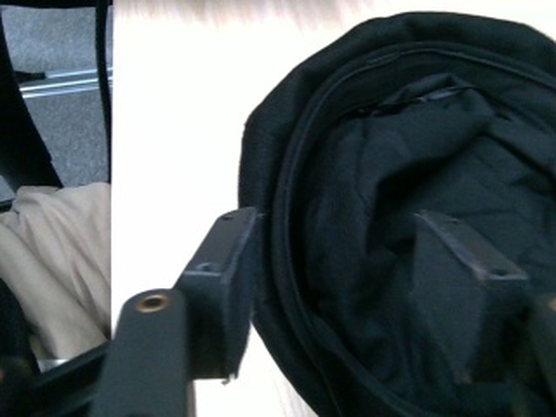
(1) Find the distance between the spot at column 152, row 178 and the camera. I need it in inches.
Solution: Somewhere near 9.4 in.
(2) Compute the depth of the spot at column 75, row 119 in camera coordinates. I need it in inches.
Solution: Close to 42.0 in.
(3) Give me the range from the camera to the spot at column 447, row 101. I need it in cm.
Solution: The spot at column 447, row 101 sits about 20.8 cm away.
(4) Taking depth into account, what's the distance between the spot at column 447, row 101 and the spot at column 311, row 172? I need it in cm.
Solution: They're about 8.9 cm apart.
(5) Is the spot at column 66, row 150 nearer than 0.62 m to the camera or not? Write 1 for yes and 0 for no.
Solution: 0
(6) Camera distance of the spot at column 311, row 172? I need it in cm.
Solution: Its depth is about 19.8 cm.
